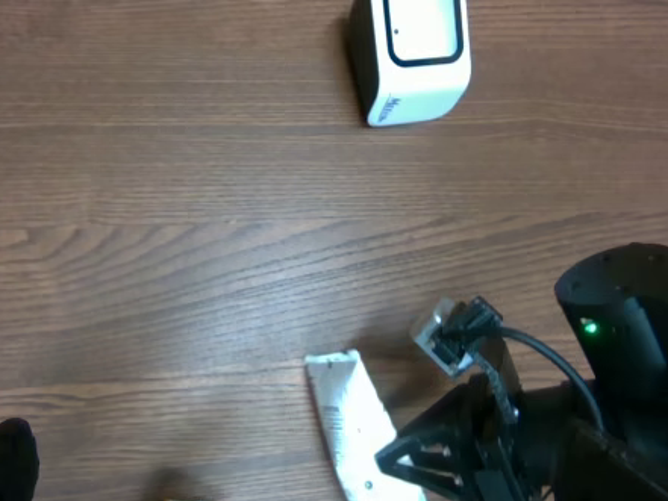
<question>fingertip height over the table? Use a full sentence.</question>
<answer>The fingertips are 306 mm off the table.</answer>
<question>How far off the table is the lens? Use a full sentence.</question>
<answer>The lens's height over the table is 404 mm.</answer>
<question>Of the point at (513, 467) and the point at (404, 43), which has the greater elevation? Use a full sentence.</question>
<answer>Of the point at (513, 467) and the point at (404, 43), the point at (513, 467) is higher.</answer>
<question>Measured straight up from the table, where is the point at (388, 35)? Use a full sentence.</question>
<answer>The point at (388, 35) is 72 mm above the table.</answer>
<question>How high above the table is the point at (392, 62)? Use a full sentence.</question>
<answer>The point at (392, 62) is 66 mm above the table.</answer>
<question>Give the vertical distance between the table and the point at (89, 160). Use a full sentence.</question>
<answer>Relative to the table, the height of the point at (89, 160) is 0 mm.</answer>
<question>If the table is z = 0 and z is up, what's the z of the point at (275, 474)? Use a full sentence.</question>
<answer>Relative to the table, the height of the point at (275, 474) is 0 mm.</answer>
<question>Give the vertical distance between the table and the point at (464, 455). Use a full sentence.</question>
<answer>Relative to the table, the height of the point at (464, 455) is 117 mm.</answer>
